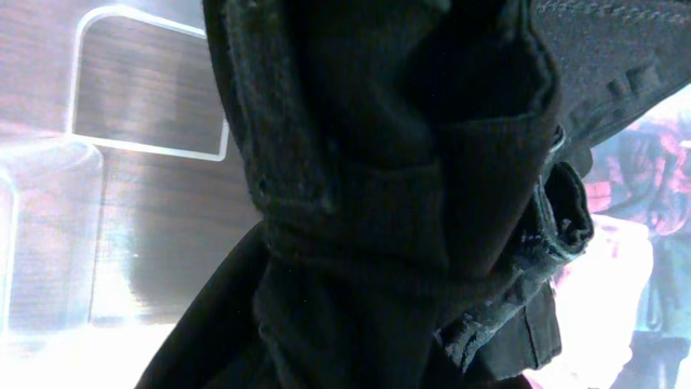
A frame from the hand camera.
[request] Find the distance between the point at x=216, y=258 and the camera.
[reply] Estimated at 8.3 in.
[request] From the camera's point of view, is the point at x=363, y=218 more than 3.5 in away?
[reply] No.
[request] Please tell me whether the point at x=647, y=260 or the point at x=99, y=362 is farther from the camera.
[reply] Looks like the point at x=647, y=260.
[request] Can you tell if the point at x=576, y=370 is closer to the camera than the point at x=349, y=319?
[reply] No.
